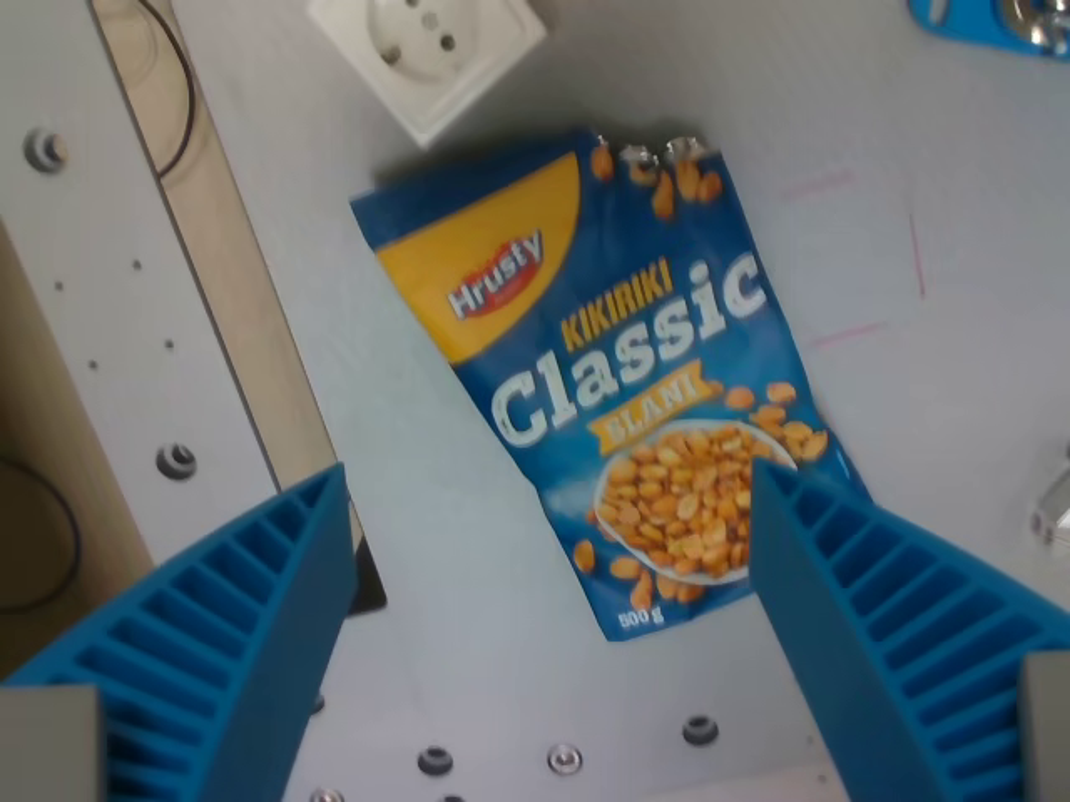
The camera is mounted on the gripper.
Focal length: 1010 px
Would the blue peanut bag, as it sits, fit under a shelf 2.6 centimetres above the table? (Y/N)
N
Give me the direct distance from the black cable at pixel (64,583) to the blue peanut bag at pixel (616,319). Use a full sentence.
distance from the black cable at pixel (64,583) to the blue peanut bag at pixel (616,319) is roughly 139.4 centimetres
